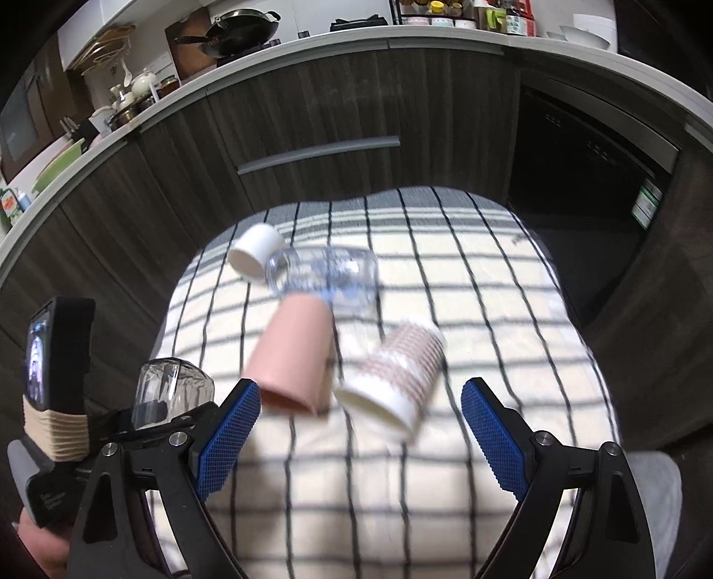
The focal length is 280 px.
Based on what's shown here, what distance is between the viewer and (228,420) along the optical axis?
83 mm

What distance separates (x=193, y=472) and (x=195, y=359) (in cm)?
30.4

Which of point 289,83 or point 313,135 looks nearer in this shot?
point 289,83

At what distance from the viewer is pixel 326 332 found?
26.9 cm

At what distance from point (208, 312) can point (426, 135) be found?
2.756ft

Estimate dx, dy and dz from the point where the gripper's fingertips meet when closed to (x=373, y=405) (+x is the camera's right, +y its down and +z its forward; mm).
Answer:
(10, 51, 100)

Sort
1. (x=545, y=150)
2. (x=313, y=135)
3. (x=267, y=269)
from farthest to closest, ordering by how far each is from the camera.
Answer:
1. (x=313, y=135)
2. (x=545, y=150)
3. (x=267, y=269)

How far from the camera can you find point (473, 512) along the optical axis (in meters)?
0.17

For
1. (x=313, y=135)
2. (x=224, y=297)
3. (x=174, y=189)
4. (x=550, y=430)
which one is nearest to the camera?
(x=550, y=430)

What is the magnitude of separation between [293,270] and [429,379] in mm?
184

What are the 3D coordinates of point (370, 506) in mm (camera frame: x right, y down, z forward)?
(7, 174, 193)

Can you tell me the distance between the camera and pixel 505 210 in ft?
1.32

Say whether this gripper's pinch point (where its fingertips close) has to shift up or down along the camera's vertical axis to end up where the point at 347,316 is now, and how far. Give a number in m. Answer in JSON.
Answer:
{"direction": "up", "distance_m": 0.025}

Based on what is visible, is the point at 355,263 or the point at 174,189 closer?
the point at 355,263

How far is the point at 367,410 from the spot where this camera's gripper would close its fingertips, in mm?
120

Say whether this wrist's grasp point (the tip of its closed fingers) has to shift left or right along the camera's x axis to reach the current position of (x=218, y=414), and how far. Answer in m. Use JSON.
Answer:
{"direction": "left", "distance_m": 0.053}

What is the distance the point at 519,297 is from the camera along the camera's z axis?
0.30 meters

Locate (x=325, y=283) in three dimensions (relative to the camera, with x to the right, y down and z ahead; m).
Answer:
(-0.038, -0.024, 0.285)

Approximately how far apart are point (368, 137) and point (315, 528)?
976mm

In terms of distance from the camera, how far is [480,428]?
93 mm

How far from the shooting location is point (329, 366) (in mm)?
285

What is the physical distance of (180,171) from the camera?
0.83 meters

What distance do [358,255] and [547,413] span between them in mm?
256

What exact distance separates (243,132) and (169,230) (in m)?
0.56

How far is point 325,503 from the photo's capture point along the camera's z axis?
7.78 inches

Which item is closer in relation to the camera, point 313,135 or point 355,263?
point 355,263

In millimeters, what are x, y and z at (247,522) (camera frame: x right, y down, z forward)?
(-110, 209, 187)
